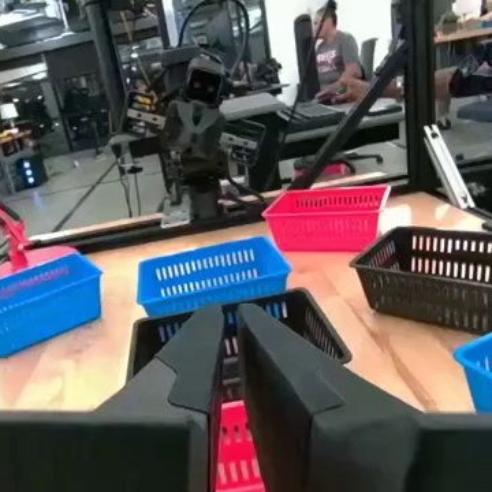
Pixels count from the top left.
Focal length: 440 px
Based on the image, should the gripper go right or left to steer clear of the black basket at [421, 261]? -> left
Which way must the black basket at [421, 261] move to reach the blue basket at [41, 301], left or right? -> left
would the gripper's fingertips end up beyond the black basket at [421, 261] after going 700 millimeters forward? Answer yes or no. -> yes
